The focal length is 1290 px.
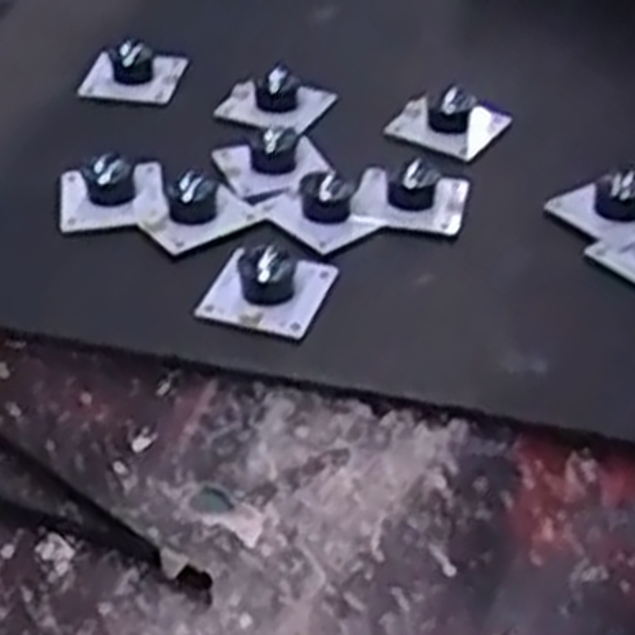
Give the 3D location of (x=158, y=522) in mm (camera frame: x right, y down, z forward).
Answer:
(-51, 65, 411)

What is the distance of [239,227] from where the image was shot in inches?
20.77

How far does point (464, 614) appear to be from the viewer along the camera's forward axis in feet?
1.272

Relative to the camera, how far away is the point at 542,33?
76.5 centimetres

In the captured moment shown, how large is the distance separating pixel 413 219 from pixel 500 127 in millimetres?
82

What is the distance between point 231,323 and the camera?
0.476 meters

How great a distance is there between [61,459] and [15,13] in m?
0.356

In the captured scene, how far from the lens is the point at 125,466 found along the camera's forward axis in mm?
430

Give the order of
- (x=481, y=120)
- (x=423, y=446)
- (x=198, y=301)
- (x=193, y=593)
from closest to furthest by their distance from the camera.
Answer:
(x=193, y=593) → (x=423, y=446) → (x=198, y=301) → (x=481, y=120)

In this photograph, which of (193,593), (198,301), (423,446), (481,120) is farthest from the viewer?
(481,120)

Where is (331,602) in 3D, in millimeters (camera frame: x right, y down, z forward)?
(4, 86, 389)

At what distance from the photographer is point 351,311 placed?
48.9cm

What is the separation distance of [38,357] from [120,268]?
0.057 meters

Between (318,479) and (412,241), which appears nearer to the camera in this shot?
(318,479)

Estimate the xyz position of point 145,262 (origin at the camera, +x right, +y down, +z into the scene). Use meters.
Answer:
(-0.069, -0.022, 0.512)

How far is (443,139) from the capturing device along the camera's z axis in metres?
0.584

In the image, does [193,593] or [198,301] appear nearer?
[193,593]

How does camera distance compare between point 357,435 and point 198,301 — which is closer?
point 357,435

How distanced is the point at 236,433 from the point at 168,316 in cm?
6.3

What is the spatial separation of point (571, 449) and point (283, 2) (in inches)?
14.64

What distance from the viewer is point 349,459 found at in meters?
0.434

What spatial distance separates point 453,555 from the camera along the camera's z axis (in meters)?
0.403

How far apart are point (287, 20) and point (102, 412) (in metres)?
0.327
